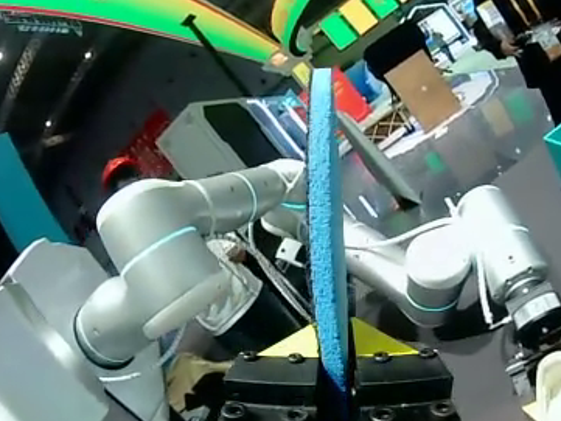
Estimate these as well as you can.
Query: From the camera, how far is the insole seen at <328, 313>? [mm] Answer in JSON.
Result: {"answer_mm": 89}
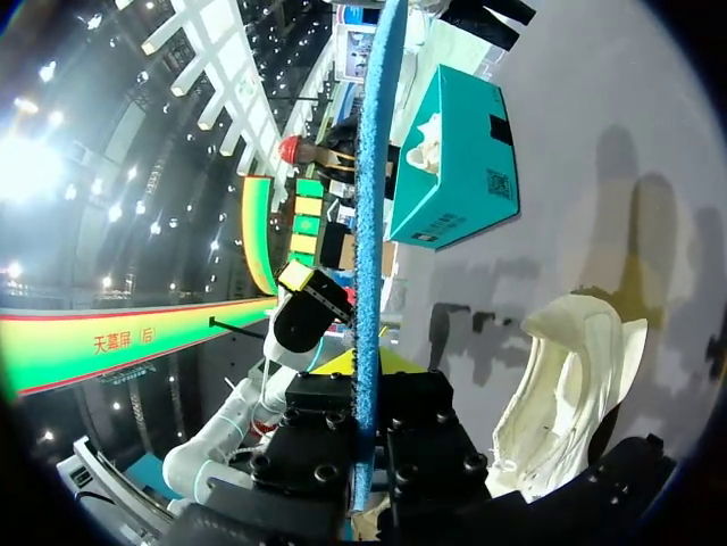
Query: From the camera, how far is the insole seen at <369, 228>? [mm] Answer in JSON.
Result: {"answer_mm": 64}
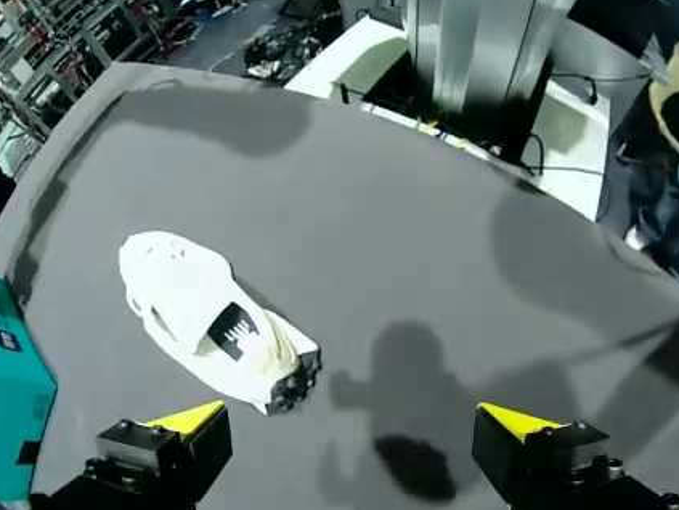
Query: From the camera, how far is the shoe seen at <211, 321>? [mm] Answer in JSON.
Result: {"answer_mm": 284}
